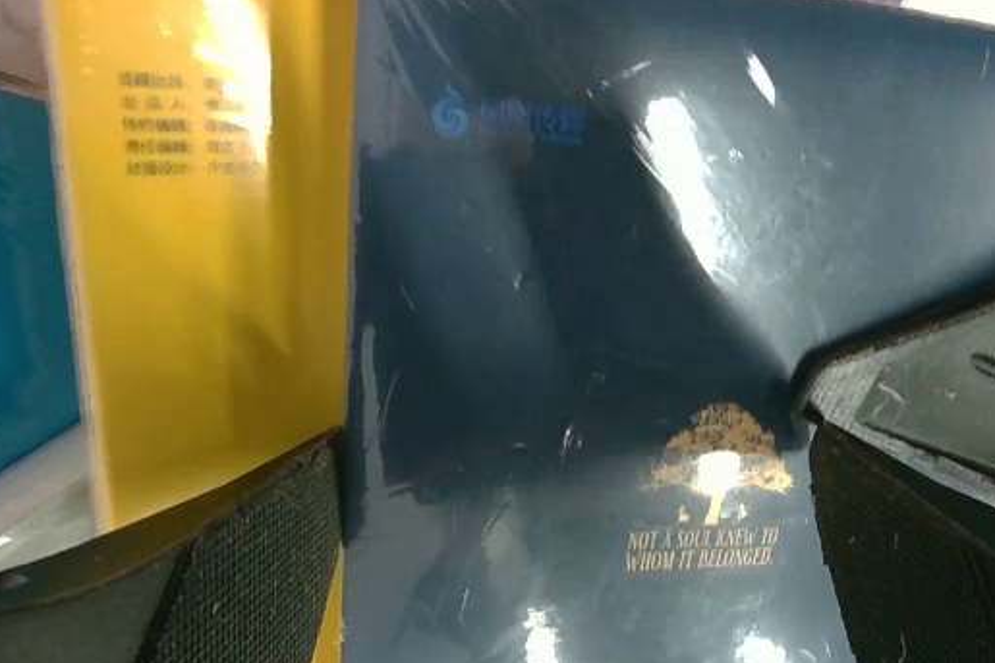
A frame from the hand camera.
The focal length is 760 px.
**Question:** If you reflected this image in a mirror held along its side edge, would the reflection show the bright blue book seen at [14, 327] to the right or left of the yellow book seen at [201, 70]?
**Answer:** right

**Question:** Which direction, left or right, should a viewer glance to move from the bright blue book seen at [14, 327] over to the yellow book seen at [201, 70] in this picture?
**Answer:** right

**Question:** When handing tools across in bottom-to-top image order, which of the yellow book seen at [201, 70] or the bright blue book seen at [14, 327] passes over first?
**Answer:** the bright blue book

